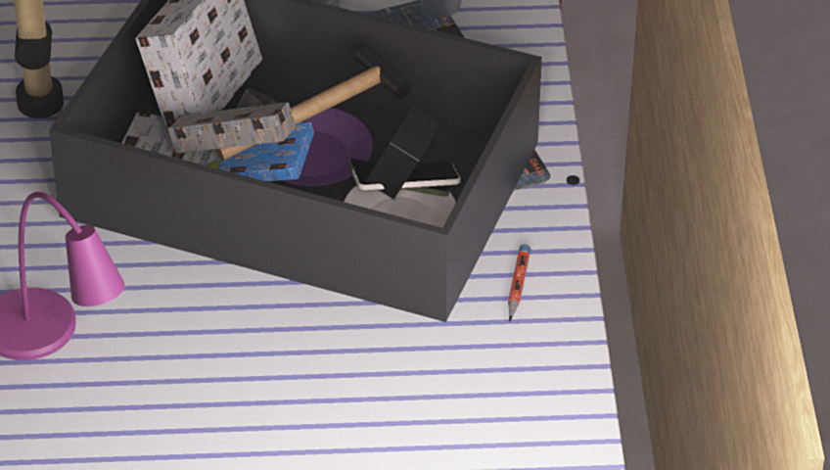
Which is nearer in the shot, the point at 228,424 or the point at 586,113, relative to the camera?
the point at 228,424

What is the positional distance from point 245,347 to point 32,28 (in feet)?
2.002

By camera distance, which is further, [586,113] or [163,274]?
[586,113]

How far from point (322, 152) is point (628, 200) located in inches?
47.34

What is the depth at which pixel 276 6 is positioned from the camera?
409.2cm

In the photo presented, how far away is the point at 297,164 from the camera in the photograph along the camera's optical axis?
3.852 meters

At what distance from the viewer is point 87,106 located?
3.948m

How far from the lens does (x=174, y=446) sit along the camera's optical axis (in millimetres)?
3665

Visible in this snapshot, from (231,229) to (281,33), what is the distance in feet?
1.309

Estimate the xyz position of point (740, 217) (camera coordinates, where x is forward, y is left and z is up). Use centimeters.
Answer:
(382.9, -45.6, 2.4)

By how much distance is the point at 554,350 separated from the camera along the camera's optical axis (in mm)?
3795

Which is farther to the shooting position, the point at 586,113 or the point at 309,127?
the point at 586,113

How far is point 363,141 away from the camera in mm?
4074

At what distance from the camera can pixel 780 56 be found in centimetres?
570.5

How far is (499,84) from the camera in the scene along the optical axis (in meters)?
4.034

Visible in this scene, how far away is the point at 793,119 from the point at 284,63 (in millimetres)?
1700

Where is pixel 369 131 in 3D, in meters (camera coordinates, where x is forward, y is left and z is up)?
(4.114, 0.068, 0.155)

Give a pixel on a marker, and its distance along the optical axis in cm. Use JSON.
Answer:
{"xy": [518, 279], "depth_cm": 387.0}
